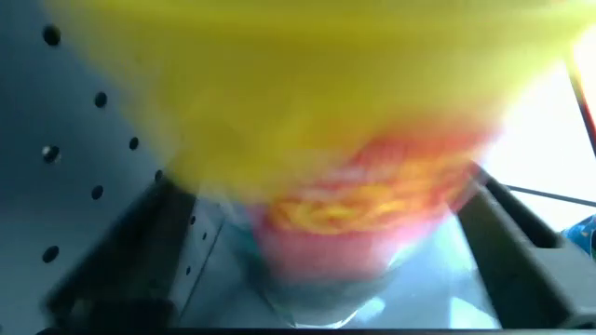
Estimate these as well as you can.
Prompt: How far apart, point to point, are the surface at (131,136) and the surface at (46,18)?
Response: Straight line: 2.0 inches.

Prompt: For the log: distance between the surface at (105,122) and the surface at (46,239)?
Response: Looks like 1.8 inches.

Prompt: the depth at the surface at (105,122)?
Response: I'd estimate 4.7 inches.

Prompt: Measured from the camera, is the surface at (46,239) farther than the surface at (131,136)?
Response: No.

